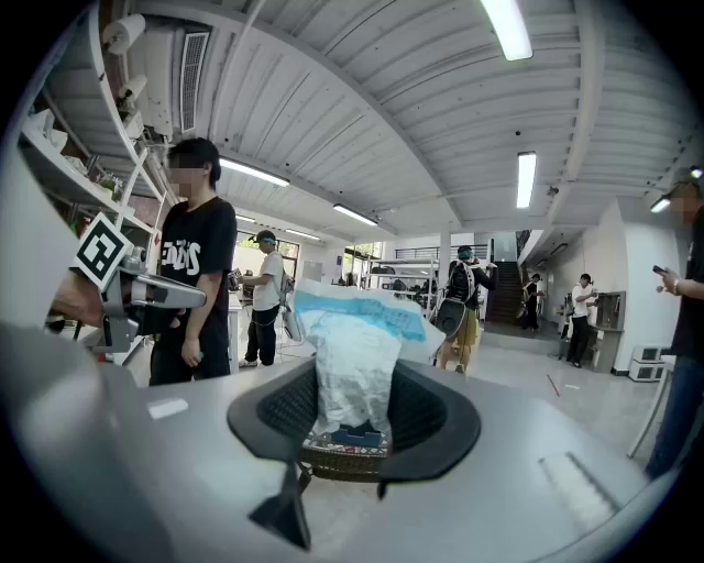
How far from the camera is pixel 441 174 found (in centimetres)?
205.5

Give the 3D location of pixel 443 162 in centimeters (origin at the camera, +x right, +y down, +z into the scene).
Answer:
(119.5, -155.1, 180.4)

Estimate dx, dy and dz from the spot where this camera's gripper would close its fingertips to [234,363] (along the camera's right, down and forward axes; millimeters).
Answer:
(-990, 662, 1005)

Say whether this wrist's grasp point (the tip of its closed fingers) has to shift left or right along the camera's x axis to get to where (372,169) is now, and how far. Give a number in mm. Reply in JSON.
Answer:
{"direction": "right", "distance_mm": 272}

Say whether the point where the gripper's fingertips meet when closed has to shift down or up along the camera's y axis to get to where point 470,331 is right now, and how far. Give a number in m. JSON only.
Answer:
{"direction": "down", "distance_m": 0.545}

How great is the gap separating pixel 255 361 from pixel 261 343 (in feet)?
1.383

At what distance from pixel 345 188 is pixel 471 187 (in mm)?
2169

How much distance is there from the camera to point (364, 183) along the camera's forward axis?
2.620 meters

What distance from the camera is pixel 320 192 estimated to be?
2.837m

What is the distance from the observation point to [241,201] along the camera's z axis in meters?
3.387

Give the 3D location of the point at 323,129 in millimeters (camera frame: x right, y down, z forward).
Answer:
(-359, -1729, 1532)

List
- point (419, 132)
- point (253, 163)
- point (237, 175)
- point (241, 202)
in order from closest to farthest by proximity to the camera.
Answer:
point (419, 132), point (253, 163), point (237, 175), point (241, 202)

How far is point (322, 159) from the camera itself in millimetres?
2106

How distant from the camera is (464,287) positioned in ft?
5.238

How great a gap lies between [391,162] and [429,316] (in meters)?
3.126

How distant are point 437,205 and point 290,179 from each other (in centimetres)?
272.4

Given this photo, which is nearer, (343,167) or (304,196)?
(343,167)

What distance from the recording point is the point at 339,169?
2.316 meters

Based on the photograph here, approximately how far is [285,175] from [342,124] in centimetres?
137.9

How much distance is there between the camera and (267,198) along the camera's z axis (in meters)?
3.345

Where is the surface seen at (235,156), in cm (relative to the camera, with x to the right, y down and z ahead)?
(-176.8, -180.2, 182.4)

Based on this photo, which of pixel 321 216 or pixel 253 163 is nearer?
pixel 253 163

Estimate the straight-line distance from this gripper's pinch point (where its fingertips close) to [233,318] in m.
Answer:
1.395

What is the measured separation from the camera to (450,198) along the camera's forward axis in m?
2.606

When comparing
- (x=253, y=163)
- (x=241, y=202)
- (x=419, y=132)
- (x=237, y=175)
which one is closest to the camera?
(x=419, y=132)

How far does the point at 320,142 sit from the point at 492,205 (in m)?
3.117

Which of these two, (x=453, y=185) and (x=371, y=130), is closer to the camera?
(x=371, y=130)
